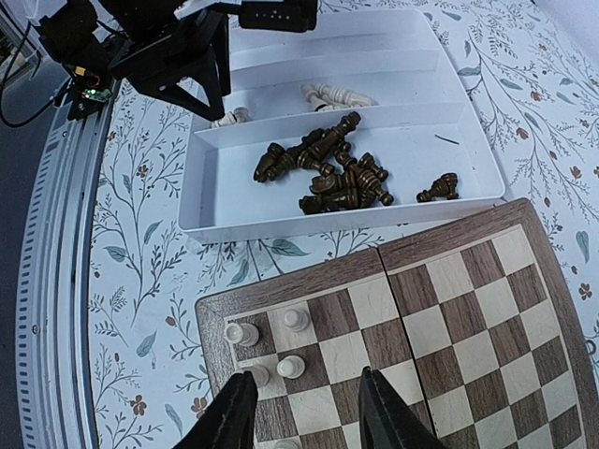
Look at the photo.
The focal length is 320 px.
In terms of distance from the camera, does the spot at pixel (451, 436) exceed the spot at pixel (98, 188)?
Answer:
No
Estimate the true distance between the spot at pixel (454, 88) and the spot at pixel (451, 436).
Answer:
Close to 308 mm.
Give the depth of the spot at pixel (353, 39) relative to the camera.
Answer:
Estimated at 350 mm.
